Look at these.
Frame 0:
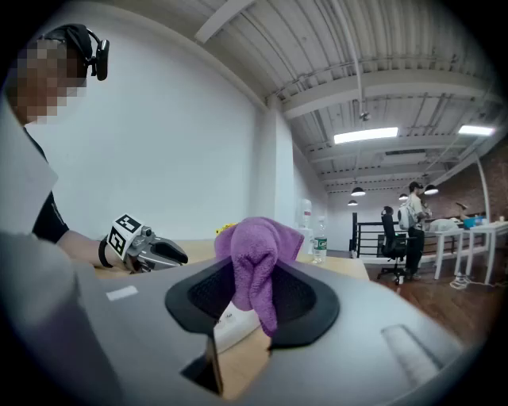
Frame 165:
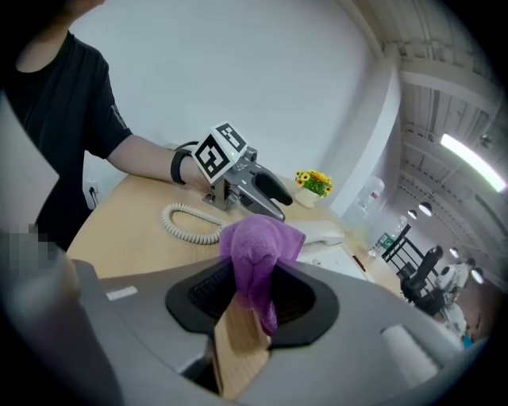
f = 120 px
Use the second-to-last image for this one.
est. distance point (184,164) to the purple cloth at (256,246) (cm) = 96
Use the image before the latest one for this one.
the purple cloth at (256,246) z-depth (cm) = 8
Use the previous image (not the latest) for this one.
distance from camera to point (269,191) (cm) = 137
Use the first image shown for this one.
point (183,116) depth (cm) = 78
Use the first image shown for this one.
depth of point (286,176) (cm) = 156
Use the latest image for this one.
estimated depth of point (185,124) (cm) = 55
